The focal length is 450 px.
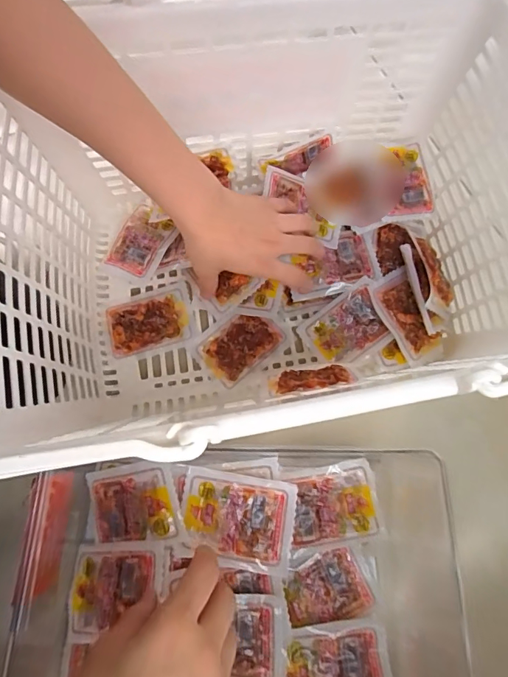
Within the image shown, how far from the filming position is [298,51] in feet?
1.15

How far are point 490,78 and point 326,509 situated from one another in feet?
1.29

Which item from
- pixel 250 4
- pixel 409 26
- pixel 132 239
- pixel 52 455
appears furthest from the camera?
pixel 132 239

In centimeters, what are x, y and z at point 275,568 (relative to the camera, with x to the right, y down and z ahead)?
(1.7, 17.5, 38.3)

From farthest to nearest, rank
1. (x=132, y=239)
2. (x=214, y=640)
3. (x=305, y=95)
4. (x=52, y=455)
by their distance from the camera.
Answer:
(x=132, y=239) → (x=305, y=95) → (x=214, y=640) → (x=52, y=455)

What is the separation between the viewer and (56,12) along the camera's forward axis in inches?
9.51

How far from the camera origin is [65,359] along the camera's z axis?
385 millimetres

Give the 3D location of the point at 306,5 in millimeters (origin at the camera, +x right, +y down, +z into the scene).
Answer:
(40, -257, 308)

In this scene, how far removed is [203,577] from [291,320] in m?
0.25

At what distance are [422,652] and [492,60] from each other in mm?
488

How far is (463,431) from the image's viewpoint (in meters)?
0.47

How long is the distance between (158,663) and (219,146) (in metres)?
0.40

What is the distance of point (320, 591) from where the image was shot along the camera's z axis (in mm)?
408

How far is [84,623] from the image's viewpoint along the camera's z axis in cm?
40.1

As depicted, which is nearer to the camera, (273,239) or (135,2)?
(135,2)

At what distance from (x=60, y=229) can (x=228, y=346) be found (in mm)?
194

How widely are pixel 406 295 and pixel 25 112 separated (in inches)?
14.97

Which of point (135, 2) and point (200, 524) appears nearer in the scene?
point (135, 2)

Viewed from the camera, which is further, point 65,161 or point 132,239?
point 132,239

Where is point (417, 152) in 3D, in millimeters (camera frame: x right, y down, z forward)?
(173, -198, 443)

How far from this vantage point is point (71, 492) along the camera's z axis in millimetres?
437

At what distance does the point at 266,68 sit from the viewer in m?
0.36

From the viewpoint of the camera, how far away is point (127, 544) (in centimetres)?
39.8
